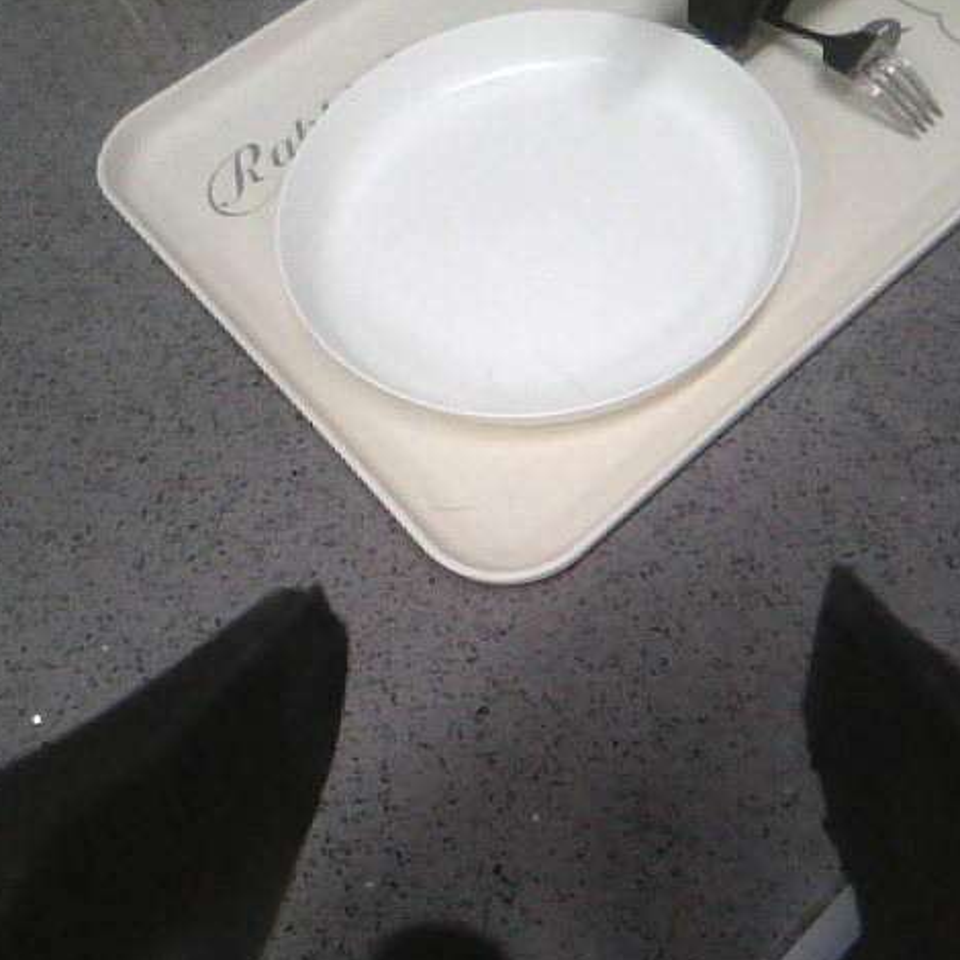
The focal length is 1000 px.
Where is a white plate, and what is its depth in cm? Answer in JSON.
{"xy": [544, 209], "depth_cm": 37.0}
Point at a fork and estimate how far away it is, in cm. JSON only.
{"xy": [867, 56], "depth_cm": 37.5}
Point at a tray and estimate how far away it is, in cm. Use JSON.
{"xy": [503, 501], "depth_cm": 31.6}
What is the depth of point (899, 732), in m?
0.093
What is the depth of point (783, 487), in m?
0.310
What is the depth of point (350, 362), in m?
0.331
